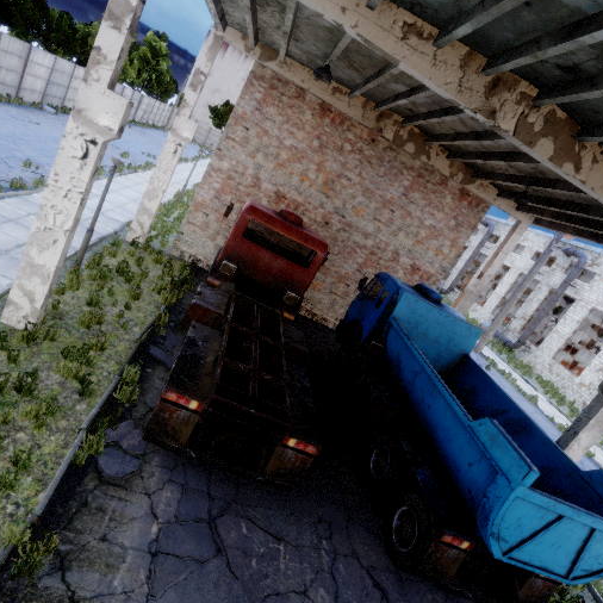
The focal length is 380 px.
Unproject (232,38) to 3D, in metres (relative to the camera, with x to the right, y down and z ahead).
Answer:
(-2.20, -8.43, 11.66)

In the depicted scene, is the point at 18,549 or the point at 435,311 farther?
the point at 435,311

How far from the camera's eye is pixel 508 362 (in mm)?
30758

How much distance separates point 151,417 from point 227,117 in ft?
240

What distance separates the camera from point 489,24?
5426 mm

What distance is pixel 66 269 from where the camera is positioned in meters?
10.1

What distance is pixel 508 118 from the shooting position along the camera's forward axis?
6750mm

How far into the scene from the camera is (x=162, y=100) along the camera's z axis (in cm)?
6258

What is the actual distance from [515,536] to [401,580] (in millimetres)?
2219

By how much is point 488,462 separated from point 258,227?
1116cm

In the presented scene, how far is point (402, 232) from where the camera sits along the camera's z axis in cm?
1542

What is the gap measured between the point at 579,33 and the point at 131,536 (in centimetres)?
852

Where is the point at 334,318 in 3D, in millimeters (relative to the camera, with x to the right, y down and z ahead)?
(1405, 688, 16622)

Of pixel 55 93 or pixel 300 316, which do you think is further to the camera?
pixel 55 93

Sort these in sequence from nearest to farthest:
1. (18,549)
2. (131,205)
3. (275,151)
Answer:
1. (18,549)
2. (275,151)
3. (131,205)

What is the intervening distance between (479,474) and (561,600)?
4.62m

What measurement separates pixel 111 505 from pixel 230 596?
2032mm

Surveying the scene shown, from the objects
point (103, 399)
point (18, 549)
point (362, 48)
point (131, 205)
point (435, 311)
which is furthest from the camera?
point (131, 205)

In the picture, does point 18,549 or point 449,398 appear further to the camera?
point 449,398

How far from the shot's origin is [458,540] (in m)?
6.51

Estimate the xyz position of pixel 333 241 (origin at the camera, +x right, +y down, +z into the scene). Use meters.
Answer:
(1.26, -2.48, 15.29)

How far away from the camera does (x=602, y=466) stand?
18752 millimetres

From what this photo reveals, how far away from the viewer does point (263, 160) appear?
13865 millimetres
